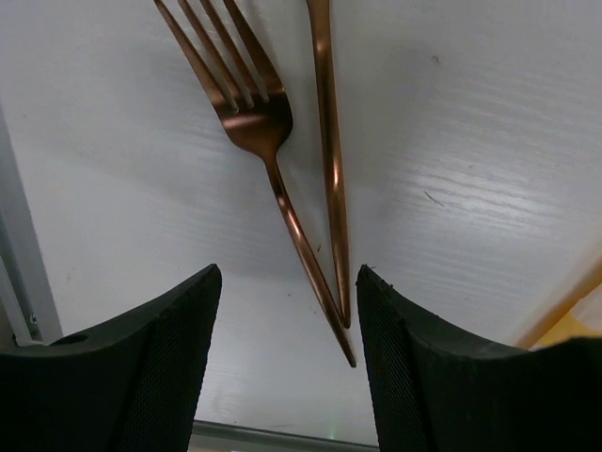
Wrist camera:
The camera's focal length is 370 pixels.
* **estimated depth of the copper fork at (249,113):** 0.13 m
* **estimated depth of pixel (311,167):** 0.15 m
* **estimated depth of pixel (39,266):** 0.19 m
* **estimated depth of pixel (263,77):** 0.13 m
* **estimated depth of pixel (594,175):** 0.15 m
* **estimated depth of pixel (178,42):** 0.12 m
